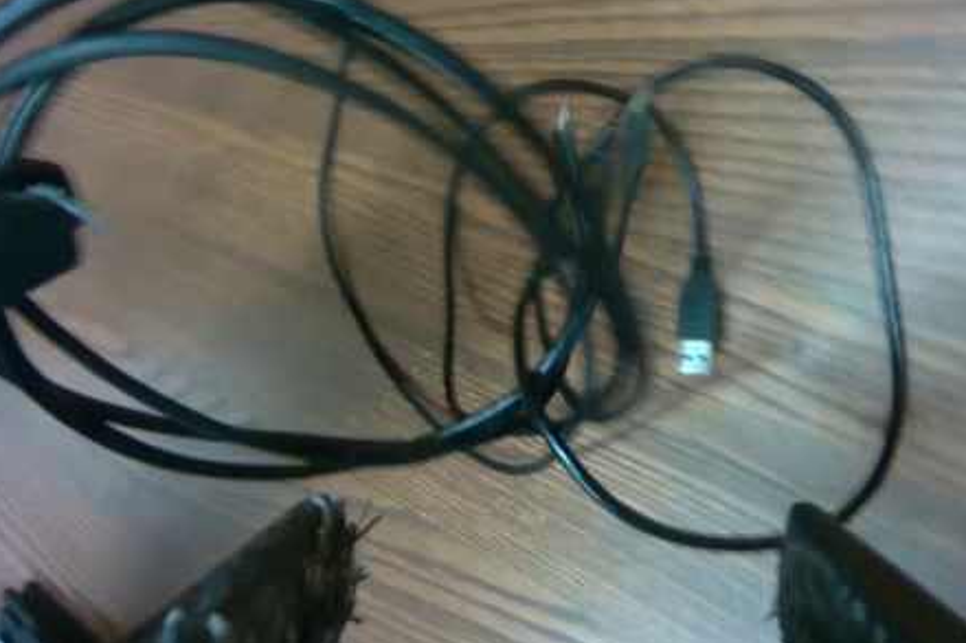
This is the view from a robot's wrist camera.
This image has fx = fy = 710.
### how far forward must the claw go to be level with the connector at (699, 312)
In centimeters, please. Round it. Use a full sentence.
Counting only the direction the gripper points, the connector at (699, 312) is ahead of the jaw tips by 18 cm.

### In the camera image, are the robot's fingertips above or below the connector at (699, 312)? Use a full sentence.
In the camera image, the robot's fingertips are below the connector at (699, 312).

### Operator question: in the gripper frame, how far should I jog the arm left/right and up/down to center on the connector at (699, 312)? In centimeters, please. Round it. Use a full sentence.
Aligning the claw with the connector at (699, 312) in the gripper's own frame takes 5 cm to the right and 6 cm down.

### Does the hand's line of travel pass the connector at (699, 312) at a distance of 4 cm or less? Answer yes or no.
No

